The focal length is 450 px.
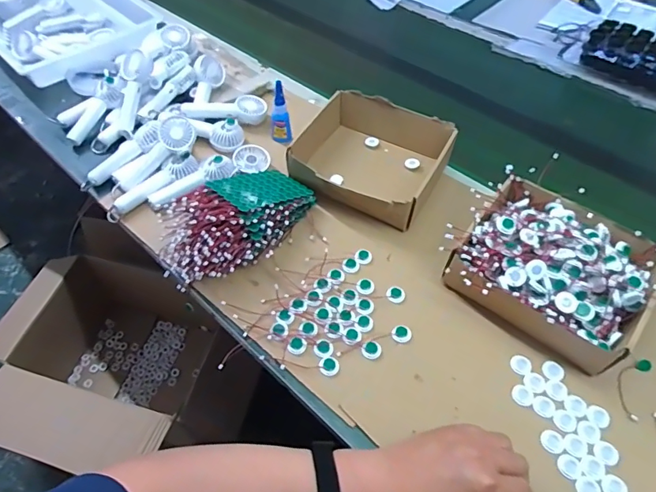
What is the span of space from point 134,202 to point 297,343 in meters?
0.338

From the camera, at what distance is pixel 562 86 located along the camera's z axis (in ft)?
3.228

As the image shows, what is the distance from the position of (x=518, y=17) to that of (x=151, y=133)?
890 millimetres

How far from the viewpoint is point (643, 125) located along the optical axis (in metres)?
0.930

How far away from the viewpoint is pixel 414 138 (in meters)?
0.749

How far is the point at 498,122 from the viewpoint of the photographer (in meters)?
1.143

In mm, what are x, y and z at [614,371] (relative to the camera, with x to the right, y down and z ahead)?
(334, 147, 564)

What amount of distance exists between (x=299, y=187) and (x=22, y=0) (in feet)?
2.777

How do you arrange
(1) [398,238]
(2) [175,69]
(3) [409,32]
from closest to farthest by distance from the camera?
(1) [398,238]
(2) [175,69]
(3) [409,32]

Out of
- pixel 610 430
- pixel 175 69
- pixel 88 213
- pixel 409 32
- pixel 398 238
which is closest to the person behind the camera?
pixel 610 430

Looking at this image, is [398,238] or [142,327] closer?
[398,238]

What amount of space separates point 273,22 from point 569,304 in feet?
3.249

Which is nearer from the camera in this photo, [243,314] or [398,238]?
[243,314]

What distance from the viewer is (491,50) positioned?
101.2cm

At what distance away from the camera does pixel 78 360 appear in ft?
4.083

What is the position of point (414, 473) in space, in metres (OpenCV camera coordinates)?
(0.080, 0.214, 0.442)

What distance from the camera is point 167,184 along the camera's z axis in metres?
0.695

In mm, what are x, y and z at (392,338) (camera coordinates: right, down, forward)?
(78, 114, 574)

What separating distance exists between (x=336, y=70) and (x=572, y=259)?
813 mm

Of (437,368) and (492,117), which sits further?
(492,117)

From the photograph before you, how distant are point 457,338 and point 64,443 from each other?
2.712 feet

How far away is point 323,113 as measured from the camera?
739mm

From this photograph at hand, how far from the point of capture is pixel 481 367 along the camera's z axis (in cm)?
56.1
